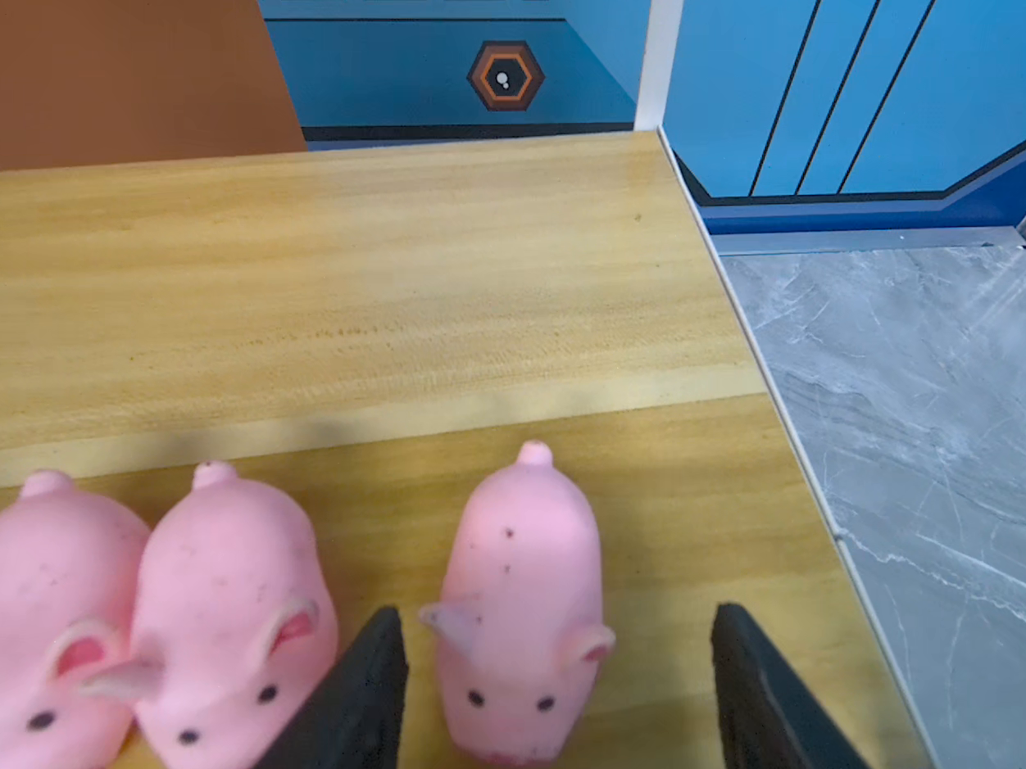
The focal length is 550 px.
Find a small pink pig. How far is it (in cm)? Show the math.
Position in the image: (514, 617)
Opposite edges: (447, 573), (614, 644)
Apparent size = sqrt((614 - 447)^2 + (644 - 573)^2) = 181 px
True size ≈ 3.2 cm
Distance from the camera = focal length * true size / apparent size = 550 * 3.2 / 181 = 9.7 cm
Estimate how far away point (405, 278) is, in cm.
17.1
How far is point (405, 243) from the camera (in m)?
0.18
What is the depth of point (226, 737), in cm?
8.9
